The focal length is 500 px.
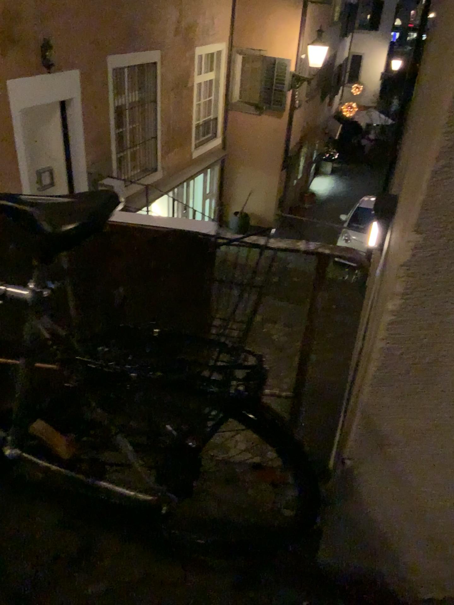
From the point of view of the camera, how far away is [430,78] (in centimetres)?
98

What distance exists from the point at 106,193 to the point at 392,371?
64 cm

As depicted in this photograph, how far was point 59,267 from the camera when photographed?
125 cm

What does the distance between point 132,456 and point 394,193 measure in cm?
130

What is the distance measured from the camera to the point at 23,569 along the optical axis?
53.2 inches

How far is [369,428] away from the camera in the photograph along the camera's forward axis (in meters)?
1.10

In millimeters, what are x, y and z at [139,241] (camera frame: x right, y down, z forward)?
(-205, -130, 1190)

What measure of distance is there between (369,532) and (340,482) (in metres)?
0.16

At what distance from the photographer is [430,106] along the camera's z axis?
93 centimetres

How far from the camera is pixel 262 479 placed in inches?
59.3

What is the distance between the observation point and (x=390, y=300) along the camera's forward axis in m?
0.97

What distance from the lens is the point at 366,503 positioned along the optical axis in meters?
1.21

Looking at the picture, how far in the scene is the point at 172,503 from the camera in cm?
152

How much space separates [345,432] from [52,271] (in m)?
0.80

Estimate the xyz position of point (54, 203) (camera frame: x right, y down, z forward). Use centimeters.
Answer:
(-28, -15, 83)

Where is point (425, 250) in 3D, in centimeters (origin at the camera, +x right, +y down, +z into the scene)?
(34, -8, 86)
